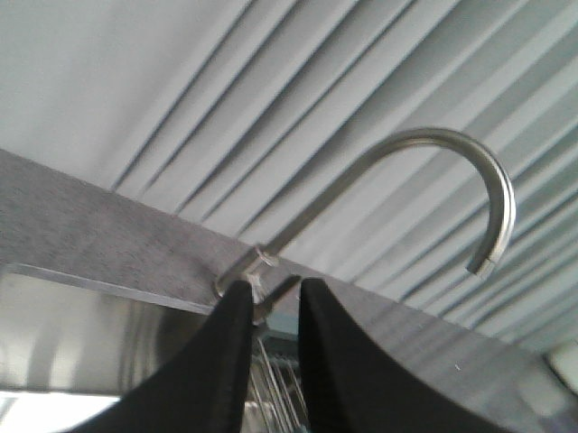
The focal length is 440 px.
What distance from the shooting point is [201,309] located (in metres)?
0.601

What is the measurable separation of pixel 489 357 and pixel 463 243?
533mm

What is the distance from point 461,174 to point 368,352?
2.917 feet

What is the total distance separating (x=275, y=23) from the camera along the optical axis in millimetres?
557

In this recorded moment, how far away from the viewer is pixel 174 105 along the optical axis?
0.595m

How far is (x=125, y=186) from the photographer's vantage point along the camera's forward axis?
64.4cm

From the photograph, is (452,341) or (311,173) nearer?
(311,173)

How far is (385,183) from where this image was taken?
32.88 inches

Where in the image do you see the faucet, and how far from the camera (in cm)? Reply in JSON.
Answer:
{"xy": [432, 136], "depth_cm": 51.1}

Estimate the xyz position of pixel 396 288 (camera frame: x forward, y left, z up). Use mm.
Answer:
(1129, -299, -227)

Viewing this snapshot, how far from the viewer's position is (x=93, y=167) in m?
0.607

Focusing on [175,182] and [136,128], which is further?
[175,182]

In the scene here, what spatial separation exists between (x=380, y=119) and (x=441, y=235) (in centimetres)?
42.7

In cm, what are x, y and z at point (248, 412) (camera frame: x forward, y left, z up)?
(66.0, 4.2, -31.5)

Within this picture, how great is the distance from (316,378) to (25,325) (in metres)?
0.502

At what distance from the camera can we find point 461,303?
131.4cm

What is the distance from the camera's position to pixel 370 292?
42.70 inches

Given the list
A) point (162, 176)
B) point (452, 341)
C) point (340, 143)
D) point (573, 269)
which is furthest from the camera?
point (573, 269)
